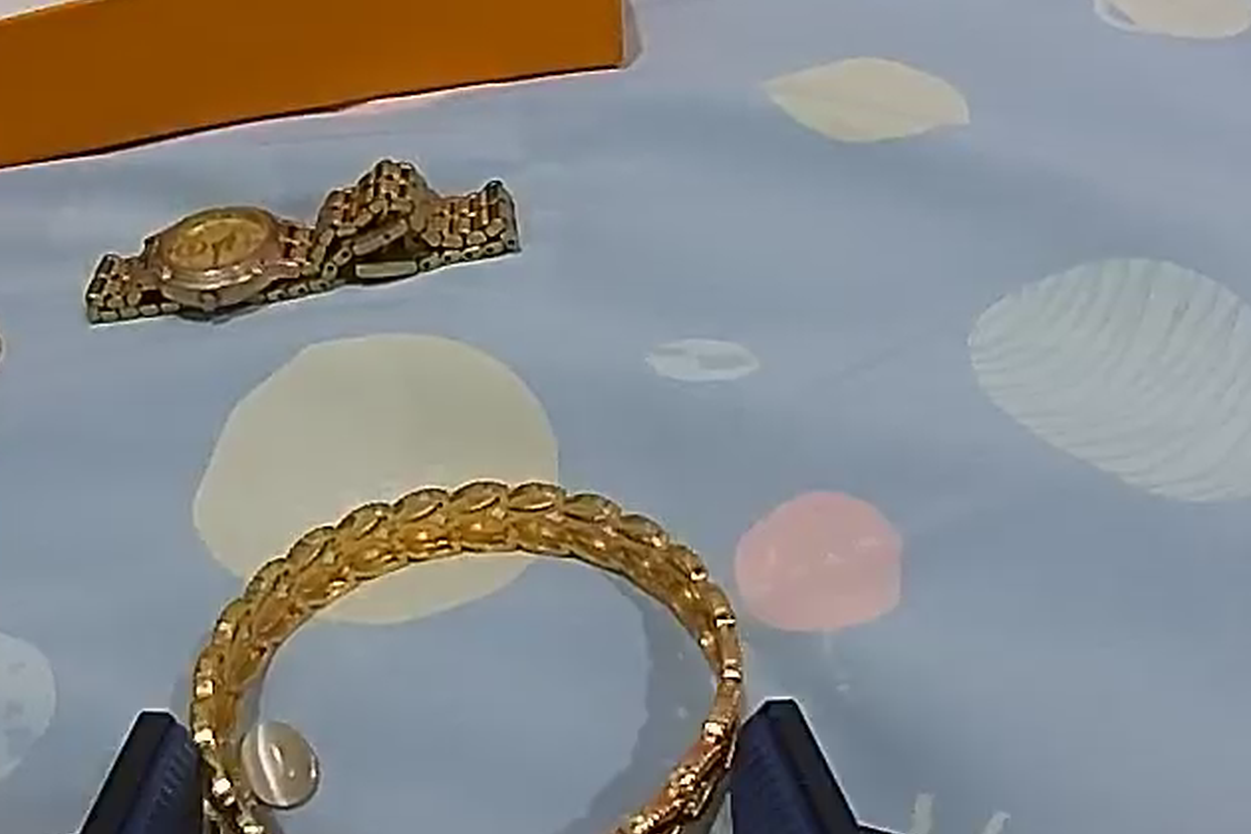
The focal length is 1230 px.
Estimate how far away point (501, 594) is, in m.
0.144
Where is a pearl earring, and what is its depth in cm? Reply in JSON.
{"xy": [284, 755], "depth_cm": 13.4}
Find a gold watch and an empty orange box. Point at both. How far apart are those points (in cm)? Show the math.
Gold watch: pixel (290, 257), depth ≈ 18.7 cm
Empty orange box: pixel (143, 54), depth ≈ 20.5 cm
Gap across the image ≈ 5.0 cm
Depth gap = 20.5 − 18.7 = 1.8 cm
Straight-line distance = √(gap across the image² + depth gap²) = √(5.0² + 1.8²) = 5.3 cm
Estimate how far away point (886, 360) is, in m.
0.157
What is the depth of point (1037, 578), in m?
0.132
